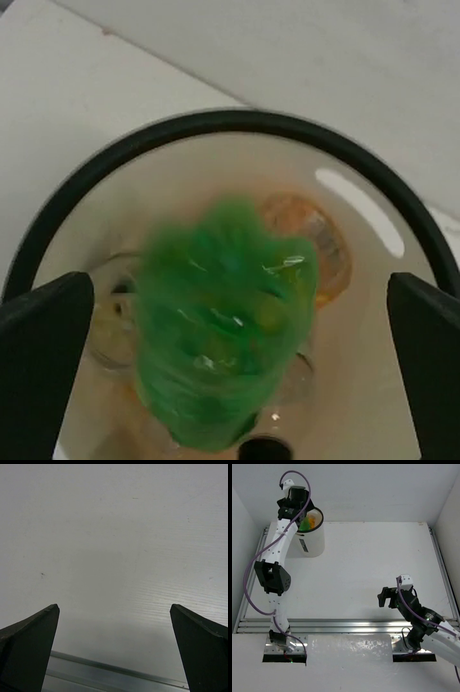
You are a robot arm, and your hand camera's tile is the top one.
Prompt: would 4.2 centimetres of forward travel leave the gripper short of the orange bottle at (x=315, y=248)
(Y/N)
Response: Y.

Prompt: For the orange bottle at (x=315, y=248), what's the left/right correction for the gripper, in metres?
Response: 0.035 metres to the right.

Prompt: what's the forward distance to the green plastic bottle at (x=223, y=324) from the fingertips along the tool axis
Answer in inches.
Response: 0.9 inches.

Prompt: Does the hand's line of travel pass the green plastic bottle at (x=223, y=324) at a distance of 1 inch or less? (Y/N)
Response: N.

